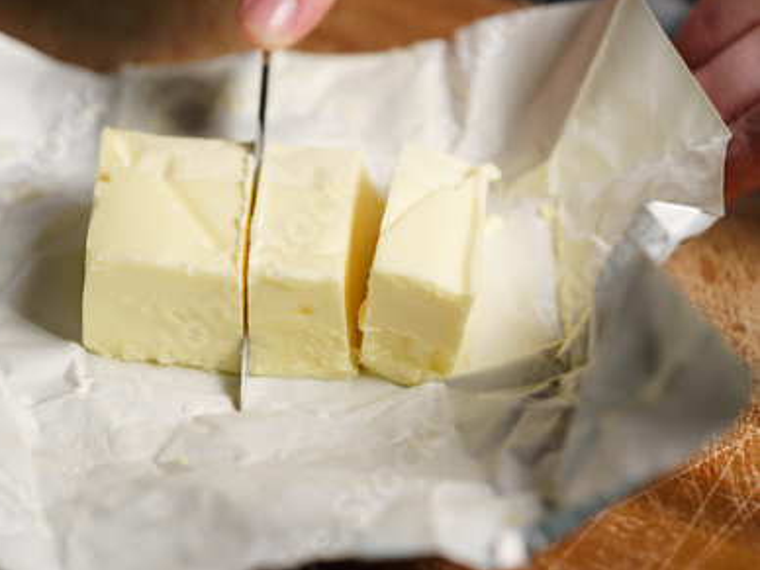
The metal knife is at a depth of 36.2 centimetres.
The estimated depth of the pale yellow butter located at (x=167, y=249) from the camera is 35.1 centimetres.
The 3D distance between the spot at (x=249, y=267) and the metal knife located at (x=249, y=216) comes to 1.9 centimetres.
